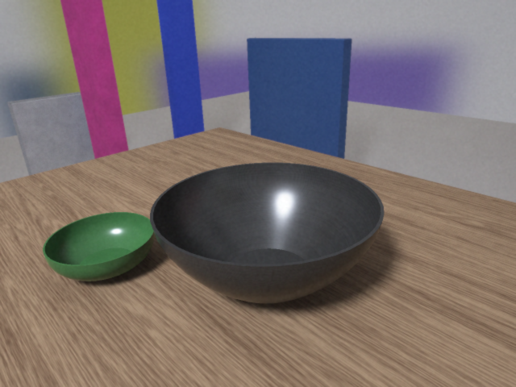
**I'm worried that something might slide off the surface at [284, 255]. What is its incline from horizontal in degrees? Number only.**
0

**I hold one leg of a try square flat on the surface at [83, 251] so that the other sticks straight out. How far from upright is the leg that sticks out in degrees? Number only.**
32

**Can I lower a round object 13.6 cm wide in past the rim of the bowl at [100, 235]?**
no

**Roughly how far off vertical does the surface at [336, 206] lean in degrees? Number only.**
31

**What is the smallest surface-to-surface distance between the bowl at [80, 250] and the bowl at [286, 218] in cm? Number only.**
2.4

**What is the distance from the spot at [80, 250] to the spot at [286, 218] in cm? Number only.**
17.6

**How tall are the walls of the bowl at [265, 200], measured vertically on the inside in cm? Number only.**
6.1

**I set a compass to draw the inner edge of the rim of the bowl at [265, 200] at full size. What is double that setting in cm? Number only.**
15.4

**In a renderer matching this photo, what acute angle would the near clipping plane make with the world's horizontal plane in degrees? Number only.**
66

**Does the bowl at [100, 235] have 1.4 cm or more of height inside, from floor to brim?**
yes

